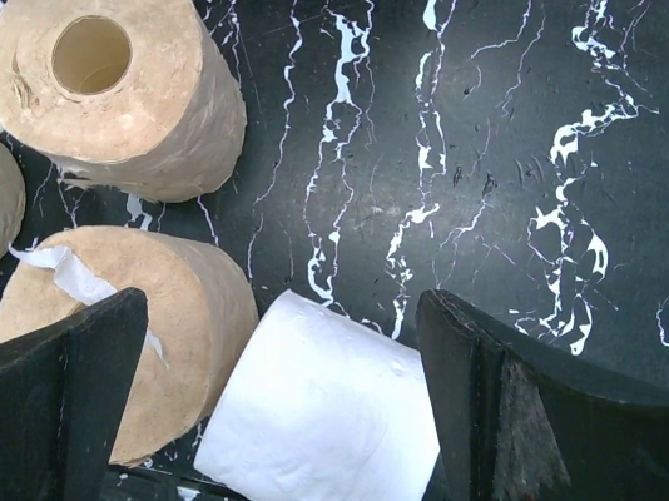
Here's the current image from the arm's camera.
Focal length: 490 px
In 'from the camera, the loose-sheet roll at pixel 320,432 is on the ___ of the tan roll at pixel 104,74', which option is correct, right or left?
right
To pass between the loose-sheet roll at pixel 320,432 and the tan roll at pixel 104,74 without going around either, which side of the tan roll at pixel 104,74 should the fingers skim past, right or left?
right
